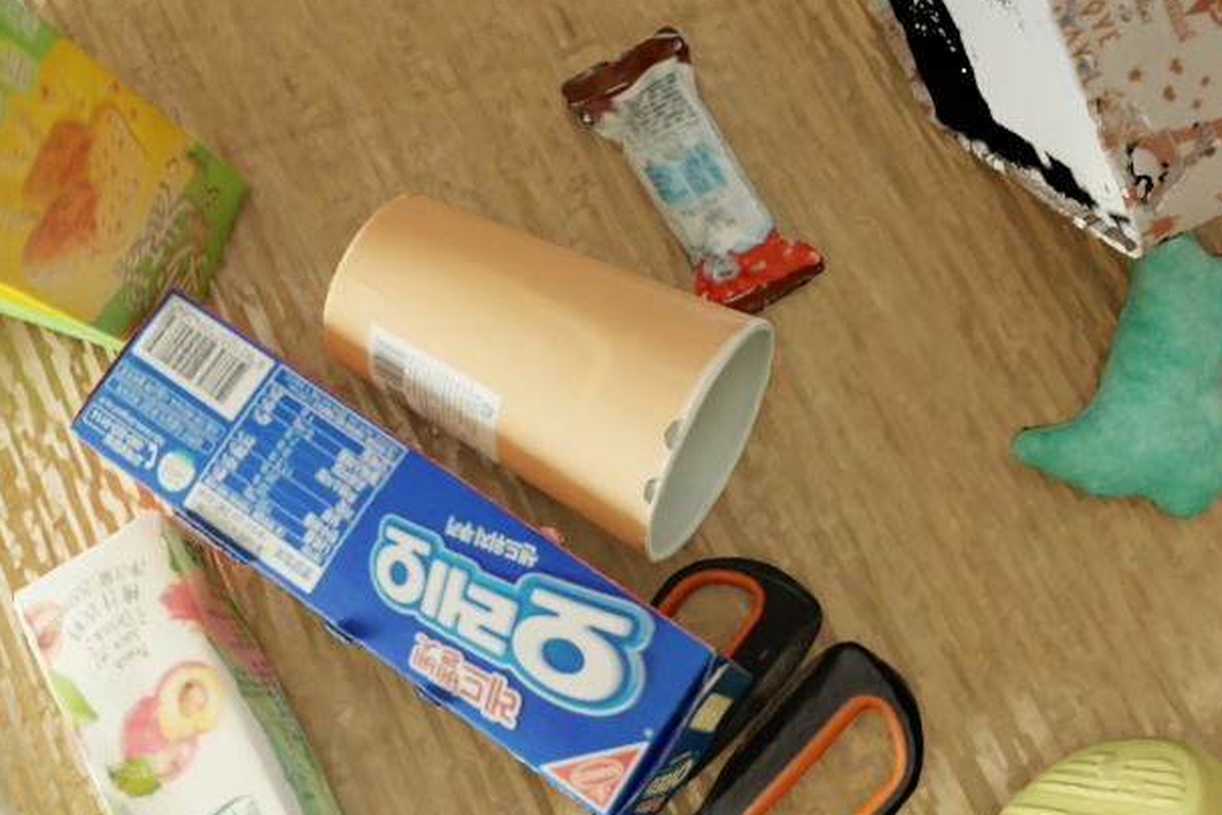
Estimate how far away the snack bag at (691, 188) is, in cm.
59.7
